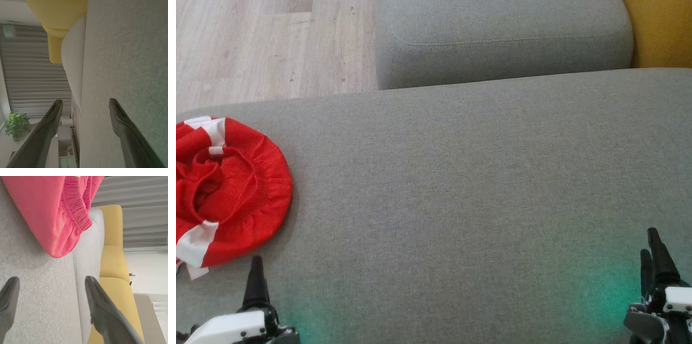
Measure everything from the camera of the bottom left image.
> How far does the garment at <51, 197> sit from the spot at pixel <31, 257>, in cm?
8.2
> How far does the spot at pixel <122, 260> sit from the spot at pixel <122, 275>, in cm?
43.3
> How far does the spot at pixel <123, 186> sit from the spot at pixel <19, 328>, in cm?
367.6
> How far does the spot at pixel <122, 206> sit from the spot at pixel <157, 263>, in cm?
137.9
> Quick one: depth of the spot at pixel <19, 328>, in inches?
5.7
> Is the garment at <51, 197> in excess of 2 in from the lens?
yep
